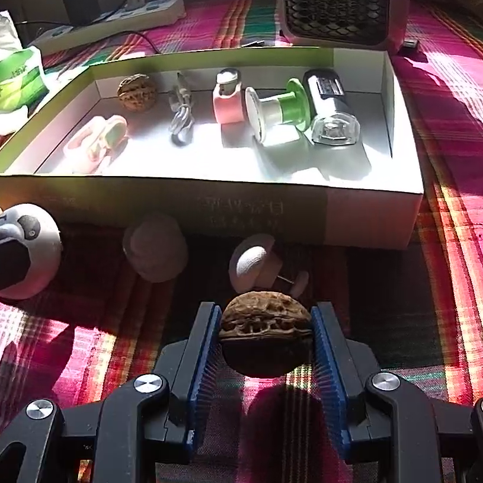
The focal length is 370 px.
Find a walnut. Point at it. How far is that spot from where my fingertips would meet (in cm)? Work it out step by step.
Where the fingertips would meet: at (264, 322), depth ≈ 12.9 cm
Walnut: at (265, 333), depth ≈ 10.2 cm
Ahead = object depth - fingertip depth = 10.2 - 12.9 = -2.7 cm
Right of the fingertips ≈ 0.0 cm
Down from the fingertips ≈ -0.4 cm
Distance = sqrt(ahead^2 + right^2 + down^2) = sqrt((-2.7)^2 + 0.0^2 + (-0.4)^2) = 2.7 cm
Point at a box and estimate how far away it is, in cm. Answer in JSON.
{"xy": [223, 184], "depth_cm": 14.2}
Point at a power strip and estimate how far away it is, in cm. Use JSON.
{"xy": [170, 9], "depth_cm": 41.6}
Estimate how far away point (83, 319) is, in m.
0.147
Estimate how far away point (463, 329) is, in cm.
12.6
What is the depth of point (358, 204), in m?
0.136
